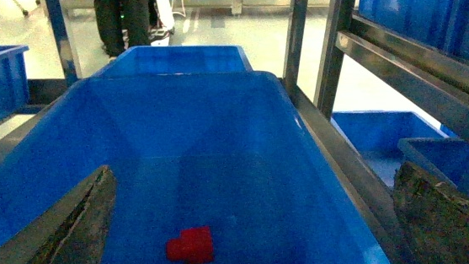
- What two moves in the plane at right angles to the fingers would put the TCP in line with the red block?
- 5.1 cm to the left / 28.5 cm down
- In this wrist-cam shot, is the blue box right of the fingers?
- yes
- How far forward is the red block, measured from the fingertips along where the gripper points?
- 19.2 cm
